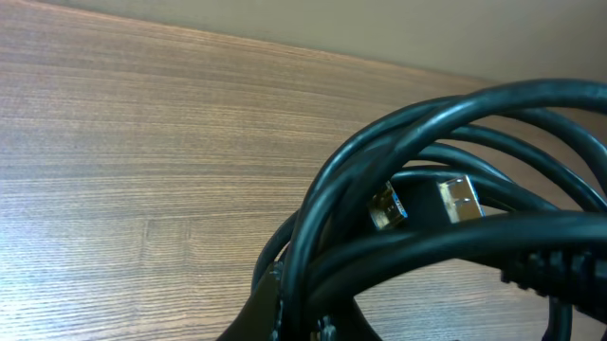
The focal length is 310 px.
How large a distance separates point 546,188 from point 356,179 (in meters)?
0.533

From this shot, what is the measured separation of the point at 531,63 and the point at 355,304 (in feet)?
2.278

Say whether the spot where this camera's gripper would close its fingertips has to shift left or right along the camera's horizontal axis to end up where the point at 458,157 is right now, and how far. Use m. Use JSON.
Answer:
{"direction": "right", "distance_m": 0.047}

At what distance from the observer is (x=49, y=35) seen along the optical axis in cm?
34.8

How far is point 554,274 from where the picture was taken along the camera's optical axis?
61 mm

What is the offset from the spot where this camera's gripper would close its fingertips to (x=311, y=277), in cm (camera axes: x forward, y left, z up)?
(-2.0, -0.3, 0.8)

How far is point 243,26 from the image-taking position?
0.435 metres

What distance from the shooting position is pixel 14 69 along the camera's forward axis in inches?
12.40

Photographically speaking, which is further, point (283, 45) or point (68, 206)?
point (283, 45)

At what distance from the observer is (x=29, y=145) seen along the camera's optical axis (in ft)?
0.925

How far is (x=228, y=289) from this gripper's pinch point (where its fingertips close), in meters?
0.200

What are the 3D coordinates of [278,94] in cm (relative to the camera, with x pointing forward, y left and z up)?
(40.8, 3.4, 10.2)

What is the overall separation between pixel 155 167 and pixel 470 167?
29.3 centimetres

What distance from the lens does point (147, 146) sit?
0.316m

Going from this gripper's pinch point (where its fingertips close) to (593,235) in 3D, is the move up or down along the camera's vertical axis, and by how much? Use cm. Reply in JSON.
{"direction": "up", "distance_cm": 2.2}

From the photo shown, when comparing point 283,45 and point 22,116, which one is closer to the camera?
point 22,116

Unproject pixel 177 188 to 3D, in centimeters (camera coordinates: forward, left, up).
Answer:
(30.3, 12.5, -1.7)

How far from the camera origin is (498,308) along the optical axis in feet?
1.120

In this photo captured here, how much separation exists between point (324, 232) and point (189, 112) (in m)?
0.316

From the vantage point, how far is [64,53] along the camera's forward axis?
34.2 cm

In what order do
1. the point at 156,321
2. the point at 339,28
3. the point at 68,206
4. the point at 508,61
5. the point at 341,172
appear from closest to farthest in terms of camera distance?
the point at 341,172
the point at 156,321
the point at 68,206
the point at 339,28
the point at 508,61

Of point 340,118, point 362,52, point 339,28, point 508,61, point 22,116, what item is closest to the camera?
point 22,116

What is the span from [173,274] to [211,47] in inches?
11.71

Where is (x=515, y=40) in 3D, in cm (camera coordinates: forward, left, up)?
(51.7, -36.0, 22.3)

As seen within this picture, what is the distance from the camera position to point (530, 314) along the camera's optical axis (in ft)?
1.147

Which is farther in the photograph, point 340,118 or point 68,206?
point 340,118

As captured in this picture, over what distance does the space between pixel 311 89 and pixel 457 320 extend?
33.0 centimetres
